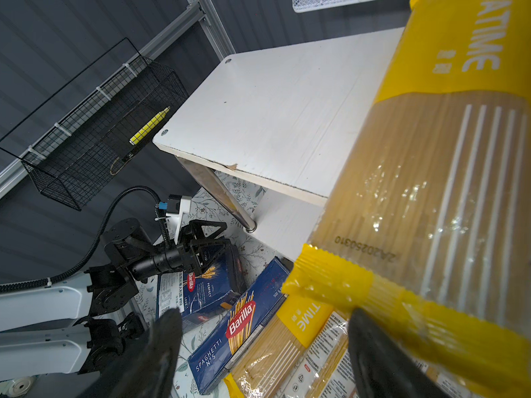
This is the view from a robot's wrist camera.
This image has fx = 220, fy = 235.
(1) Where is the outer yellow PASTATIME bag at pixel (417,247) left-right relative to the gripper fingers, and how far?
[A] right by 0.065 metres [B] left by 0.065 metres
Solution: A
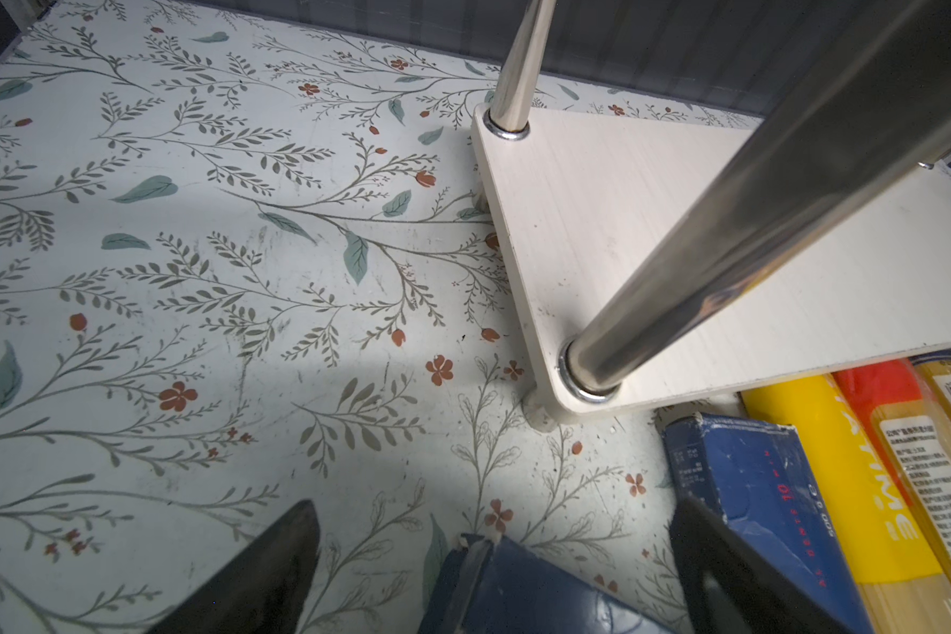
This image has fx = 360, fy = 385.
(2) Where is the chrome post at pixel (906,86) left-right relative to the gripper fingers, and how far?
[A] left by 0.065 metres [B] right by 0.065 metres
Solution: B
